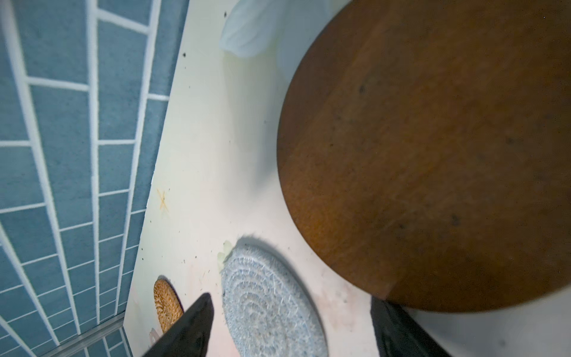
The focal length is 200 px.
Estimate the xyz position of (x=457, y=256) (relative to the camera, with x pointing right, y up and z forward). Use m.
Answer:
(0.057, -0.022, 0.068)

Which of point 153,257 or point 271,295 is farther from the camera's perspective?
point 153,257

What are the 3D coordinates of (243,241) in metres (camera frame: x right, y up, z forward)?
(-0.036, -0.040, 0.157)

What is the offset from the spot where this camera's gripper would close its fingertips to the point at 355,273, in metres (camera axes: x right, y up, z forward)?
(0.031, 0.013, -0.002)

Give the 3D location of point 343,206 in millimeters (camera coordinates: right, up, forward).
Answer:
(24, -8, 91)

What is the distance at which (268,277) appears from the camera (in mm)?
136

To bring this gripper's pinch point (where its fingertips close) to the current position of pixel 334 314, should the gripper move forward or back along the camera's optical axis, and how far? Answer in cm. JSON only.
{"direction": "forward", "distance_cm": 1.8}

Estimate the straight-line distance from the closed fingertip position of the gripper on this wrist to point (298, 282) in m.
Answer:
0.033

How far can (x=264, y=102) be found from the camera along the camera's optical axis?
0.400ft

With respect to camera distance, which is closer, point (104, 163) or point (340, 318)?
point (340, 318)

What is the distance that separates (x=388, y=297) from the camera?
0.085 meters

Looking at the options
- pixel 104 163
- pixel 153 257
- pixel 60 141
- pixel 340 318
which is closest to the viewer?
pixel 340 318

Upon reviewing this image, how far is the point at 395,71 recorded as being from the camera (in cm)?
7.2

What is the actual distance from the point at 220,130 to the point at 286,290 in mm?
116

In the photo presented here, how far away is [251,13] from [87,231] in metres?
0.393

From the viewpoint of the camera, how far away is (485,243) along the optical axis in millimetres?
63

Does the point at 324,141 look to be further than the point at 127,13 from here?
No

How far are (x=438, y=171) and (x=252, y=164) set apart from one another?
0.102 m

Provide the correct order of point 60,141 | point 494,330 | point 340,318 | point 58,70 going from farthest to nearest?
point 60,141, point 58,70, point 340,318, point 494,330

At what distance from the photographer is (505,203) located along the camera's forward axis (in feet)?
0.194

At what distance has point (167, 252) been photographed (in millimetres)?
269

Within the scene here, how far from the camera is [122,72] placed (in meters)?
0.194

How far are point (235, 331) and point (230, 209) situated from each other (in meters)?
0.103

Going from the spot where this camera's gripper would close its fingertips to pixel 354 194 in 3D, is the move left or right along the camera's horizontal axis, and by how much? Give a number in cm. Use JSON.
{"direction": "right", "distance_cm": 2.9}

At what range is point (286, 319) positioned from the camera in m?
0.135

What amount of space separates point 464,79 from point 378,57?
2.8cm

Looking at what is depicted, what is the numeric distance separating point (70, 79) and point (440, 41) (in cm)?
26.8
